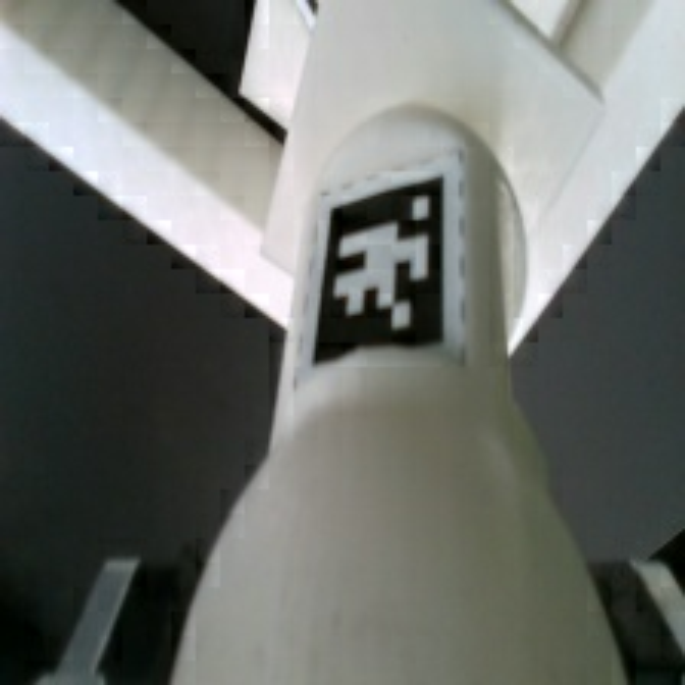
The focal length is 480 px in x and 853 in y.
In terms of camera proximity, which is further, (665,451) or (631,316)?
(665,451)

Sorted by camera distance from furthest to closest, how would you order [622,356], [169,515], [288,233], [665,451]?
[169,515], [665,451], [622,356], [288,233]

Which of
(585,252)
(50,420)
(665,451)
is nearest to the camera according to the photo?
(585,252)

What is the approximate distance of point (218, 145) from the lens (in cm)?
16.5

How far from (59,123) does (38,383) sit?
141 mm

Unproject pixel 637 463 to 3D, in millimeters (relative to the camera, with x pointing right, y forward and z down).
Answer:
(144, 241, 35)

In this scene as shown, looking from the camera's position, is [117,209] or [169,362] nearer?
[117,209]

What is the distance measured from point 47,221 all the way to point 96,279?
0.077 ft

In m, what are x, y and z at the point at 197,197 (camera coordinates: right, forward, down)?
(-0.049, 0.157, -0.026)

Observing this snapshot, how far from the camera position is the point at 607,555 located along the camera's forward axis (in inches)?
10.83

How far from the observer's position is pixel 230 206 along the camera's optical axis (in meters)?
0.158

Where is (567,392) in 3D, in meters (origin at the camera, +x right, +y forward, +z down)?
(0.102, 0.225, 0.015)

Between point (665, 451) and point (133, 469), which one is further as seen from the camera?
point (133, 469)

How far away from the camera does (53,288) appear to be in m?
0.227

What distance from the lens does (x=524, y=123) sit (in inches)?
4.33

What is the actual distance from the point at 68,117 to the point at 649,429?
0.821ft

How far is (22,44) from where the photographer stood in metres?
0.140

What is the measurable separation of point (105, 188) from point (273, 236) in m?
0.065

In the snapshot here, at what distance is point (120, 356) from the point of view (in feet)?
0.794

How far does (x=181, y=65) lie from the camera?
17.0 cm

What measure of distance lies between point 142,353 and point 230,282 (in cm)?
9.3

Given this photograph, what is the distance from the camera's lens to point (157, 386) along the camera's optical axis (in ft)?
0.819

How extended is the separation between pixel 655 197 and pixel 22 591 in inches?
16.81
